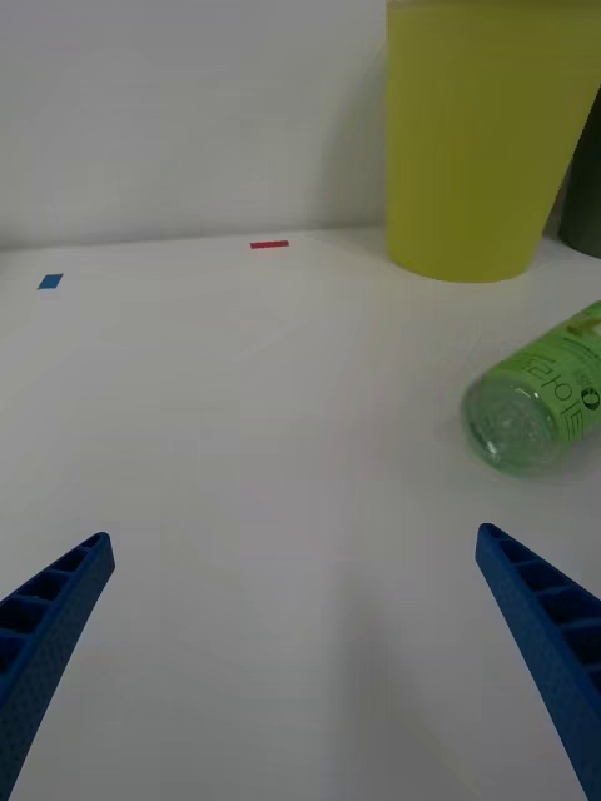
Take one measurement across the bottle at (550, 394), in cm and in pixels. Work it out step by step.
Real span ≈ 6.2 cm
Edges: (521, 348), (580, 439)
Span in the image = √((580 - 521)² + (439 - 348)²) = 108 px
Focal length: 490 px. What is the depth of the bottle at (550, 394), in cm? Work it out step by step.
Distance = focal length × real span / span in the image = 490 × 6.2 / 108 = 28.1 cm
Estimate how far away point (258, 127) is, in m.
0.548
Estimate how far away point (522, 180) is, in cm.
43.2
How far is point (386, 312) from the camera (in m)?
0.452
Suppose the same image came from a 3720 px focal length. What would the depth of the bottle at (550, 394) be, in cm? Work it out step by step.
Distance = focal length × real span / span in the image = 3720 × 6.2 / 108 = 213.6 cm
